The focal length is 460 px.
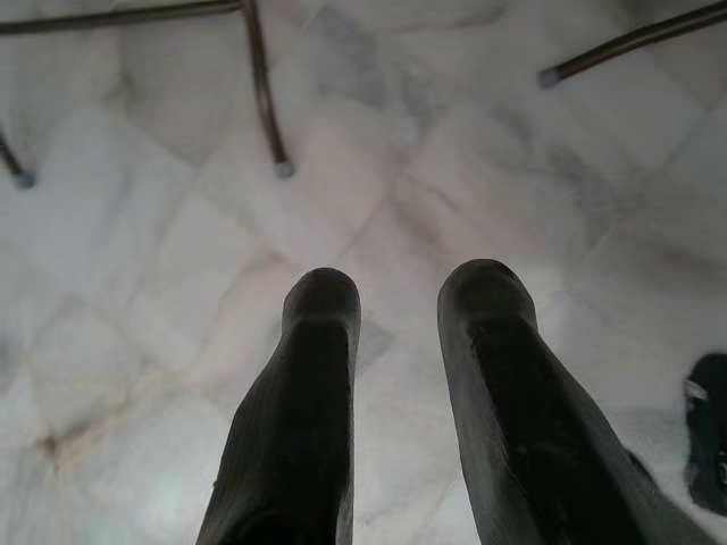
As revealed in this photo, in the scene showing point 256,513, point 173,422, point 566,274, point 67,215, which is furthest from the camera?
point 67,215

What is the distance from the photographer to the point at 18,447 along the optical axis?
728 mm

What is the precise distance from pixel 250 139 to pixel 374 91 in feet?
0.642

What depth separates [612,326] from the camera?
0.596 meters

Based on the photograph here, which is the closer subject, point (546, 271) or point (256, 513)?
point (256, 513)

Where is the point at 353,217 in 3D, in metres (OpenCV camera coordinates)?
(-0.020, -0.076, 0.658)

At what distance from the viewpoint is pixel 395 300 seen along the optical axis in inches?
25.25

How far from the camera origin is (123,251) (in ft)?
2.370

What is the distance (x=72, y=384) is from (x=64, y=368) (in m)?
0.028

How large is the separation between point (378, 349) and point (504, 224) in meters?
0.239

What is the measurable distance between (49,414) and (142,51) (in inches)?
24.09

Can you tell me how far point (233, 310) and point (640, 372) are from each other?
0.549 meters

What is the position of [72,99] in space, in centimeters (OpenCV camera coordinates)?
(-51.4, -30.0, 81.1)

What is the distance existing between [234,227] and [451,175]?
320mm

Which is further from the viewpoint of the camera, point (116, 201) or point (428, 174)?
point (116, 201)

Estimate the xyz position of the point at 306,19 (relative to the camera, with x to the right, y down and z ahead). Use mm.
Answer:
(-93, -378, 701)

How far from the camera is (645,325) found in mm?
590

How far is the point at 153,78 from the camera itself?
77.9 centimetres

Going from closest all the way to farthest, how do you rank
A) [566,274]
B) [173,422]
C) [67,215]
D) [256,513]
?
[256,513] → [566,274] → [173,422] → [67,215]

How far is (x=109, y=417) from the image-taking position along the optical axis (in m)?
0.703

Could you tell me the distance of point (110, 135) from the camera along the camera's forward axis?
778 mm

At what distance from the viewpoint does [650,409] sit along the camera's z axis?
1.918ft

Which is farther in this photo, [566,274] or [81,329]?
[81,329]
